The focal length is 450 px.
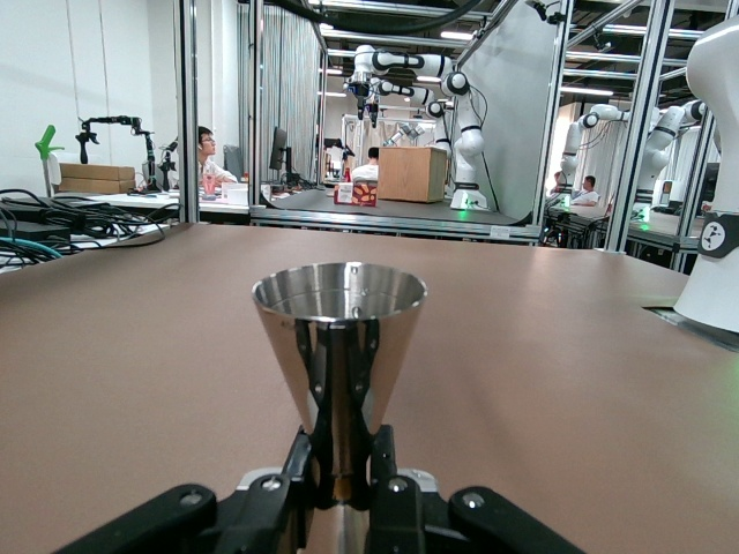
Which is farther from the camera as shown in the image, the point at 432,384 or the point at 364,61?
the point at 364,61

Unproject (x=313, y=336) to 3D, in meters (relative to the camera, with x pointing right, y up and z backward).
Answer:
(-0.013, -0.012, -0.099)

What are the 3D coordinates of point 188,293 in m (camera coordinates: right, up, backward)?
(-0.243, -0.016, -0.588)

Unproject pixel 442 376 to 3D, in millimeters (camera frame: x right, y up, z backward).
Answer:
(61, -83, -393)

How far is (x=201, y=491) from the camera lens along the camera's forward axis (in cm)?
11.3

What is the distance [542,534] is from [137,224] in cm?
113.2

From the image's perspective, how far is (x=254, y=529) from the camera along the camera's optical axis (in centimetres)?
9.3

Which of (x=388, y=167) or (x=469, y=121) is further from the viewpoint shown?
(x=388, y=167)

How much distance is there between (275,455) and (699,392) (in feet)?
1.21

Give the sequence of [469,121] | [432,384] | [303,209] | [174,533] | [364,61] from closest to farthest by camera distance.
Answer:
[174,533], [432,384], [303,209], [364,61], [469,121]

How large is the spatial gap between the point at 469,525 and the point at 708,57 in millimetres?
704

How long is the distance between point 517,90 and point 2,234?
83.90 inches

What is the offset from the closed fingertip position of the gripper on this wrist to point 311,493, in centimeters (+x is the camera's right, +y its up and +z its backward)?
(-0.9, -0.3, 2.7)

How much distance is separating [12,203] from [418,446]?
0.99 meters

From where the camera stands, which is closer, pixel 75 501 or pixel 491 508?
pixel 491 508

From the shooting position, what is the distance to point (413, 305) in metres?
0.11

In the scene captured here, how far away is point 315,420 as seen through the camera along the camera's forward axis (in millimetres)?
111

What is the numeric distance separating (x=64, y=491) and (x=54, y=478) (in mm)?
14

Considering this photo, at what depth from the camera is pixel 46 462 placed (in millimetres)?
249

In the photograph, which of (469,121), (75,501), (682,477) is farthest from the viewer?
(469,121)

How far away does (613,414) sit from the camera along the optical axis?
34.4 cm

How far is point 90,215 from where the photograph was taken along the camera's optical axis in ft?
3.16

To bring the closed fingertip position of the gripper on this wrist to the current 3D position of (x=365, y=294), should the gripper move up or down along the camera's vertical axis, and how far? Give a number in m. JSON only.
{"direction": "up", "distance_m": 0.058}

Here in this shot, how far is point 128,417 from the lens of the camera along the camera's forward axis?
298mm

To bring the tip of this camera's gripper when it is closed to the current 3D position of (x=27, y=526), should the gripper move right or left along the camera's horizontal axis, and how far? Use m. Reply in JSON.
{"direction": "left", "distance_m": 0.150}

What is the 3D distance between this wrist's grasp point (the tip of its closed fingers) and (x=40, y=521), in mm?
161

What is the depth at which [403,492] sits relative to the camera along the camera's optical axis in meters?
0.11
